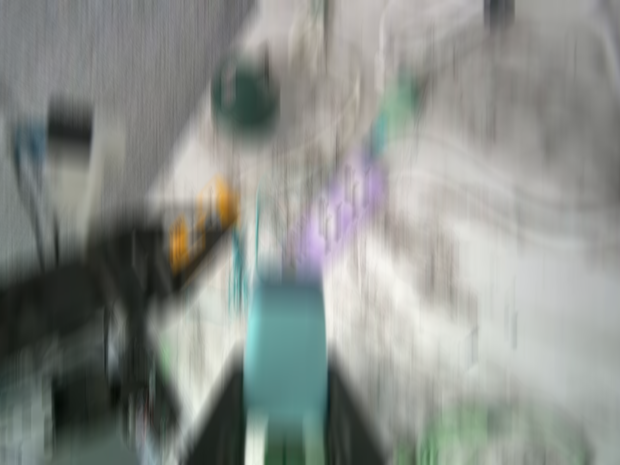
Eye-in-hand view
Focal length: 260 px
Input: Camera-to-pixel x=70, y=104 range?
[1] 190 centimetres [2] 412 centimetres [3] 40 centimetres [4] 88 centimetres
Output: [3] 40 centimetres
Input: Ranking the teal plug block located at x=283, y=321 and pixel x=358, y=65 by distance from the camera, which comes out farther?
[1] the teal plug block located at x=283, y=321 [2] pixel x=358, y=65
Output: [2] pixel x=358, y=65
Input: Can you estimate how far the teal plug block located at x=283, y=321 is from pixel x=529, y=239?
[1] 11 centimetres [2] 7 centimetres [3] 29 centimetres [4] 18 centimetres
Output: [3] 29 centimetres
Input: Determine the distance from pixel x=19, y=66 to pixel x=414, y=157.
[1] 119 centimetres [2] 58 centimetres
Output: [2] 58 centimetres
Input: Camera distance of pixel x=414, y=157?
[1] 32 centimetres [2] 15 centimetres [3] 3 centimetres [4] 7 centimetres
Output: [1] 32 centimetres
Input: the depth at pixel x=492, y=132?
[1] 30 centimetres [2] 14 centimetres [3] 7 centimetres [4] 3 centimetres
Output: [1] 30 centimetres
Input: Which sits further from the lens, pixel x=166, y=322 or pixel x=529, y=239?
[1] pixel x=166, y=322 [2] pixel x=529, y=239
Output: [1] pixel x=166, y=322
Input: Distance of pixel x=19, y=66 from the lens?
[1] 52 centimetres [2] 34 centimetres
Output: [2] 34 centimetres
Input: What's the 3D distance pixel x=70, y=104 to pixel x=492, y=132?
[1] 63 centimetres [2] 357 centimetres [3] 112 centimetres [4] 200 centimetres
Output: [1] 63 centimetres
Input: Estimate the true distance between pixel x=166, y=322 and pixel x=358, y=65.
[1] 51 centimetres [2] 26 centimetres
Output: [1] 51 centimetres
